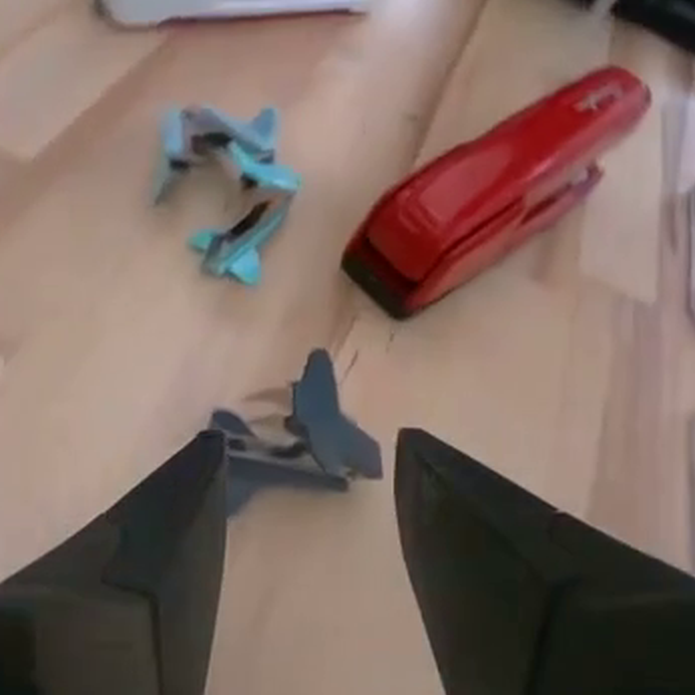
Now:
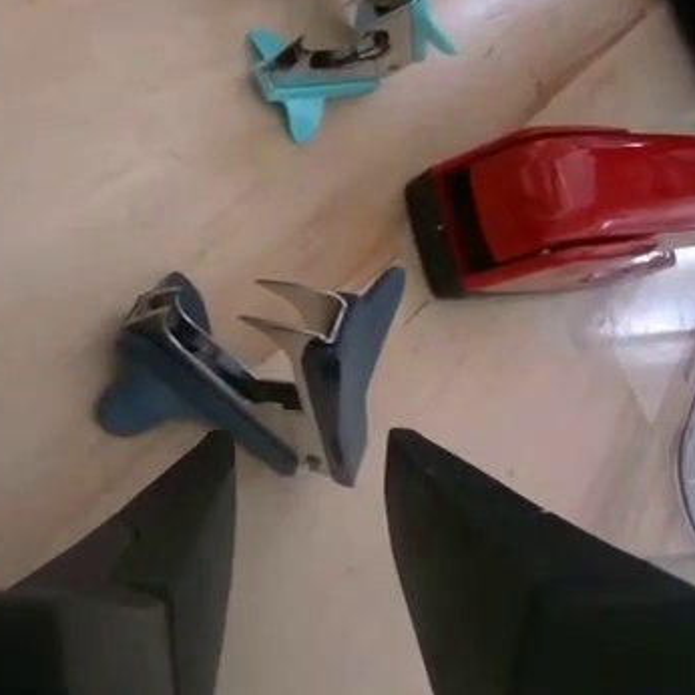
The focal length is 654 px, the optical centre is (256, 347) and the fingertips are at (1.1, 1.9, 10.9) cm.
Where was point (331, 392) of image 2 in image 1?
[310, 440]
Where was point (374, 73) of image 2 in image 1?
[277, 211]
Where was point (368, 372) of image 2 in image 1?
[336, 416]
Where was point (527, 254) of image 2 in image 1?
[434, 264]
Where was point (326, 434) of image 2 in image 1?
[328, 458]
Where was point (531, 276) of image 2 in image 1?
[450, 273]
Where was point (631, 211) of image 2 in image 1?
[495, 193]
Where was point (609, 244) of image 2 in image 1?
[489, 223]
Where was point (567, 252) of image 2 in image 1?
[461, 246]
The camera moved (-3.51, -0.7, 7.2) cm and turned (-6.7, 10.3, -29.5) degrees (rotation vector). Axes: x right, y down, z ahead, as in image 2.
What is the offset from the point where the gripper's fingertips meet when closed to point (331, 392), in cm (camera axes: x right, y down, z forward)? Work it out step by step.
In image 1: (310, 440)
Lens distortion: small
With the camera's turn undone = (310, 440) rotated by (6.7, -10.3, 29.5) degrees = (164, 351)
Parallax in x = 164 - 331 = -167 px
Pixels from centre = 164 - 256 = -92 px
Depth = (focal length · move right - pixels from centre · move ahead) / parallax = (654 · (-3.51) - (-92) · 7.2) / (-167) = (-2295.54 - (-662.4)) / (-167) = -1633.14 / (-167) = 9.8 cm
Right of the camera = (x - centre x) · depth / focal length = (331 - 256) · 9.8 / 654 = 1.1 cm
Down from the camera = (y - centre y) · depth / focal length = (392 - 347) · 9.8 / 654 = 0.7 cm
From the fingertips = (right, down, depth) - fingertips = (1.1, 0.7, 9.8) - (1.1, 1.9, 10.9) = (0.0, -1.2, -1.1) cm
Would closing now pinch that exact spot? maybe
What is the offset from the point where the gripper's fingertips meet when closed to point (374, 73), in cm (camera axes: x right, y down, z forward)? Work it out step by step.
In image 1: (277, 211)
Lens distortion: small
With the camera's turn undone = (277, 211) rotated by (6.7, -10.3, 29.5) degrees = (249, 131)
Parallax in x = 249 - 374 = -125 px
Pixels from centre = 249 - 256 = -7 px
Depth = (focal length · move right - pixels from centre · move ahead) / parallax = (654 · (-3.51) - (-7) · 7.2) / (-125) = (-2295.54 - (-50.4)) / (-125) = -2245.14 / (-125) = 18.0 cm
Right of the camera = (x - centre x) · depth / focal length = (374 - 256) · 18.0 / 654 = 3.2 cm
Down from the camera = (y - centre y) · depth / focal length = (73 - 347) · 18.0 / 654 = -7.5 cm
From the fingertips = (right, down, depth) - fingertips = (3.2, -7.5, 18.0) - (1.1, 1.9, 10.9) = (2.1, -9.4, 7.1) cm
Would closing now pinch that exact spot? no
